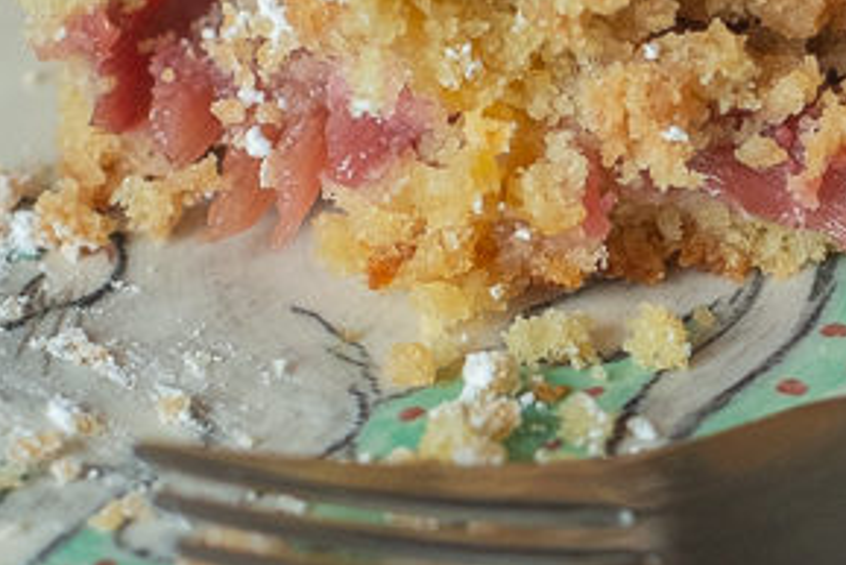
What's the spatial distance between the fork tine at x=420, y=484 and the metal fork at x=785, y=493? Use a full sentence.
Measured point to point, the fork tine at x=420, y=484 and the metal fork at x=785, y=493 are 3.0 centimeters apart.
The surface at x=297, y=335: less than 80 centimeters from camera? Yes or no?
Yes.
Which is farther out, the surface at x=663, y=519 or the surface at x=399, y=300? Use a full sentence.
Of the surface at x=663, y=519 and the surface at x=399, y=300, the camera is farther from the surface at x=399, y=300.
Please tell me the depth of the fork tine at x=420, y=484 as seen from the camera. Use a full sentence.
The camera sees the fork tine at x=420, y=484 at a depth of 27.0 centimeters.
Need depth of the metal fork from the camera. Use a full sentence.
Along the camera's viewing axis, the metal fork is 26.9 centimeters out.
